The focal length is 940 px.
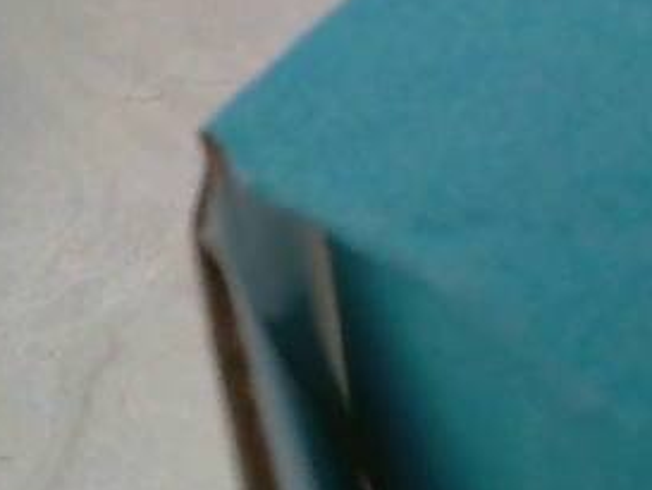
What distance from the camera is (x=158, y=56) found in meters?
0.268

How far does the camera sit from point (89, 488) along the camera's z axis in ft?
0.796

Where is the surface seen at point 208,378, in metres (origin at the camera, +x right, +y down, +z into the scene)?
(-0.030, 0.035, 0.259)

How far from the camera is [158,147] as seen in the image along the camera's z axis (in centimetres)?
26.4

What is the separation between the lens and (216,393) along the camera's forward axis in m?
0.259

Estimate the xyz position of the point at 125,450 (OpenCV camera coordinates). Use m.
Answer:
(-0.049, 0.051, 0.248)

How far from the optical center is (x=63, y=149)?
9.99 inches

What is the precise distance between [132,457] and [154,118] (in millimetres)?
90

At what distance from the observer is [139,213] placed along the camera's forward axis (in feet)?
0.849

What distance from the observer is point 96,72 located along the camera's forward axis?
0.855 feet

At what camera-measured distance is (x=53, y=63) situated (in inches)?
10.09

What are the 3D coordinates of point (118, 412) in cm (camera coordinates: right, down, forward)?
(-5.1, 4.2, 24.8)

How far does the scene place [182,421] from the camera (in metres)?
0.254

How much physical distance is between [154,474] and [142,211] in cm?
6.8
